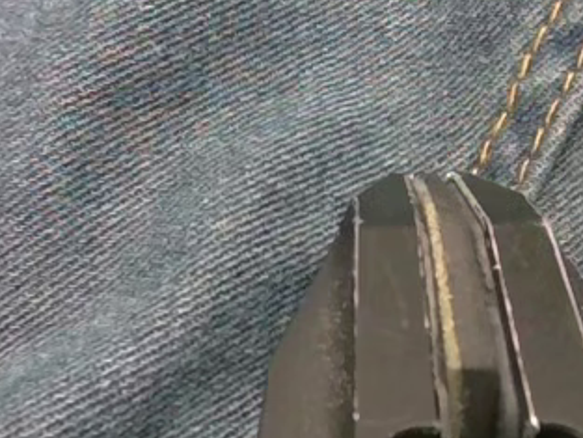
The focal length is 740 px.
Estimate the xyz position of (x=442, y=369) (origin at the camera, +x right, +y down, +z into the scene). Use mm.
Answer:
(12, 12, 60)

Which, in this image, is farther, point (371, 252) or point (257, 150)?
point (257, 150)

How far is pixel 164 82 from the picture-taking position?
10.0cm

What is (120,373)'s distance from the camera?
0.086 meters

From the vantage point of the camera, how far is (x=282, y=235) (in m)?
0.091

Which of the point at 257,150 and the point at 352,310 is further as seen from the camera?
the point at 257,150

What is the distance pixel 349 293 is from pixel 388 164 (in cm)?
3.1

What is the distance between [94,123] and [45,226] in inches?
0.58

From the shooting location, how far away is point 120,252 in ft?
0.312

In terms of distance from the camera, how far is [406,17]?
0.100 metres

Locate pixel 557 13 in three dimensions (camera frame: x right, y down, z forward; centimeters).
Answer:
(3.6, -2.8, 9.4)

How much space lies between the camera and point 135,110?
10.0 centimetres

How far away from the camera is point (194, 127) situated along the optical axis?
0.327ft

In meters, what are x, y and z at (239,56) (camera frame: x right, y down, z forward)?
(-0.007, -0.022, 0.101)

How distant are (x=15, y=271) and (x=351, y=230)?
0.155ft

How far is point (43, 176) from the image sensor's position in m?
0.101

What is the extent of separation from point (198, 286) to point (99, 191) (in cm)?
2.0

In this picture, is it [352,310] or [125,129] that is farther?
[125,129]

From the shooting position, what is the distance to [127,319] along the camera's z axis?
0.296 feet
